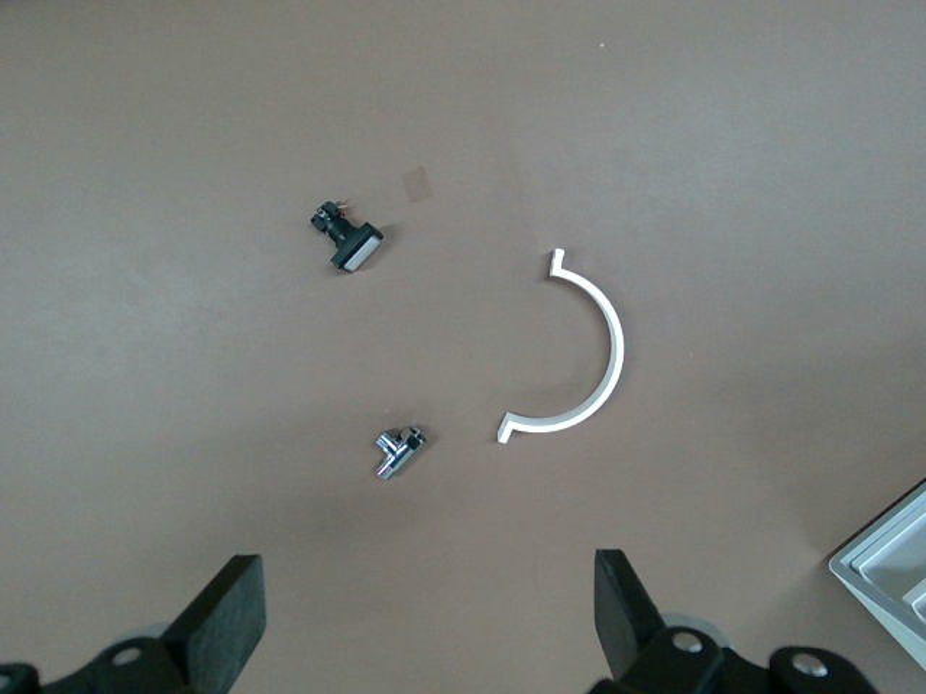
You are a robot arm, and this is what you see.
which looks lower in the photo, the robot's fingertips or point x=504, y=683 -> Point x=504, y=683 is lower in the photo.
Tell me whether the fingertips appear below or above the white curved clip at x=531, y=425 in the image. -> The fingertips appear below the white curved clip at x=531, y=425 in the image.
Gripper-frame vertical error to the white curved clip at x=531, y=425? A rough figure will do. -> Move 0.04 meters down.
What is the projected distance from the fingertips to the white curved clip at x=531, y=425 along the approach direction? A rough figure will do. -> 0.38 meters from the fingertips.
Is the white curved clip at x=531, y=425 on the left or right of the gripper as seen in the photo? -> Right, as far as I can tell.
